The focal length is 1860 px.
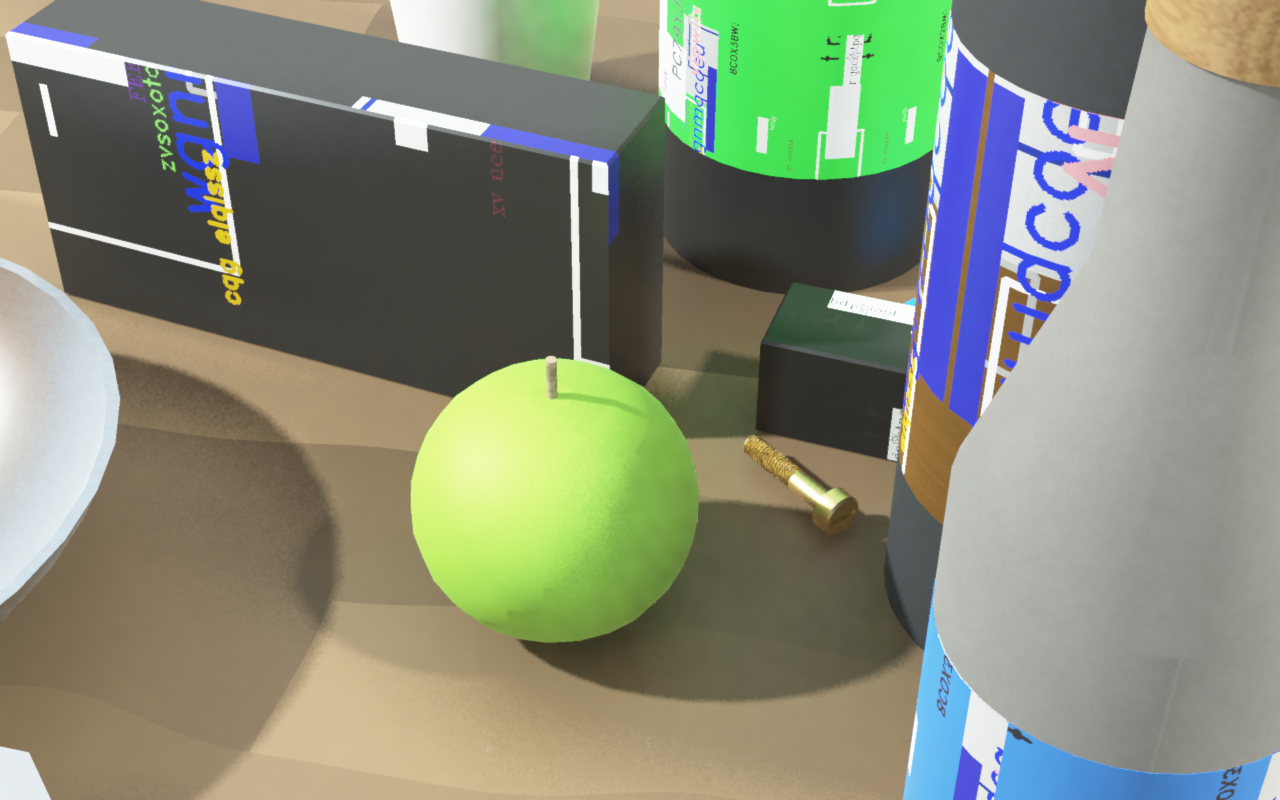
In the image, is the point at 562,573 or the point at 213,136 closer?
the point at 562,573

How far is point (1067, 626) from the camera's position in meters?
0.25

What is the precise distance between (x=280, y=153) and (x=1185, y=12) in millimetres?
311

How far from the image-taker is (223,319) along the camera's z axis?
525 mm

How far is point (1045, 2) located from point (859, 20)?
16.9 cm

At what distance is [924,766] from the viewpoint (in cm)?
29.4

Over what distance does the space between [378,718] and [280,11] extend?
1.162ft

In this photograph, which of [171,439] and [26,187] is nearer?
[171,439]

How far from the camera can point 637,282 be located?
484 millimetres

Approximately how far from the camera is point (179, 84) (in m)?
0.48

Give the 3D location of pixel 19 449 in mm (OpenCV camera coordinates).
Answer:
(-156, 12, 466)

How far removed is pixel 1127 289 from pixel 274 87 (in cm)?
28.9

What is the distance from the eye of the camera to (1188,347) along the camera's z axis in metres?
0.23

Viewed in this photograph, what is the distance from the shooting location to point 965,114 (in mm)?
356

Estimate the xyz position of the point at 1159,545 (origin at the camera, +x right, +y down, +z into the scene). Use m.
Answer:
(0.067, 0.019, 0.240)

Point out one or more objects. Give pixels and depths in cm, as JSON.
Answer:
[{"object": "bolt", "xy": [824, 502], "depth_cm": 46.0}]

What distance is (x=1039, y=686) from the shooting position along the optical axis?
25.8 cm

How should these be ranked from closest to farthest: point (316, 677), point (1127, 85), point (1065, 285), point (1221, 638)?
point (1221, 638), point (1127, 85), point (1065, 285), point (316, 677)
